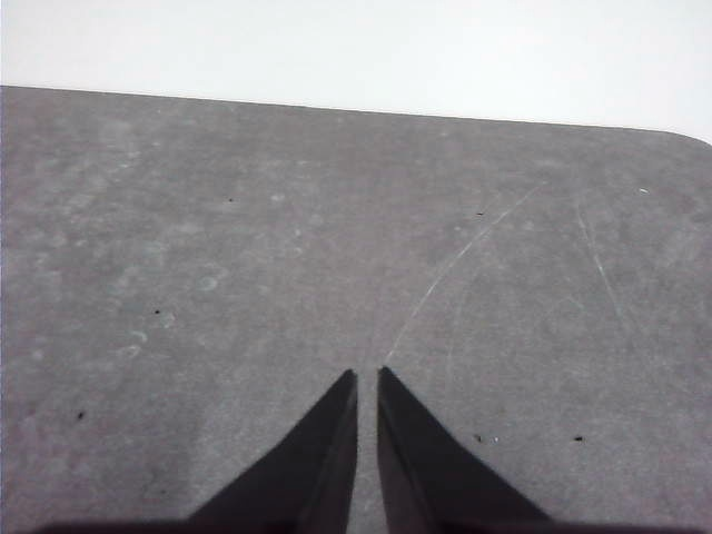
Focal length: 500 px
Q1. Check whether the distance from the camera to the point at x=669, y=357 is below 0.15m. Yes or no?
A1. no

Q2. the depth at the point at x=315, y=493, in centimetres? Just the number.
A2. 7.3

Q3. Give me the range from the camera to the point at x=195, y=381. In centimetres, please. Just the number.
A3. 27.0

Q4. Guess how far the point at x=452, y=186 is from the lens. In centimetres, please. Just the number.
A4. 50.7

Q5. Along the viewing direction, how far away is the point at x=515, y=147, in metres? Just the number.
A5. 0.615

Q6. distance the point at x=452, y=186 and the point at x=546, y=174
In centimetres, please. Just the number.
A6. 12.3

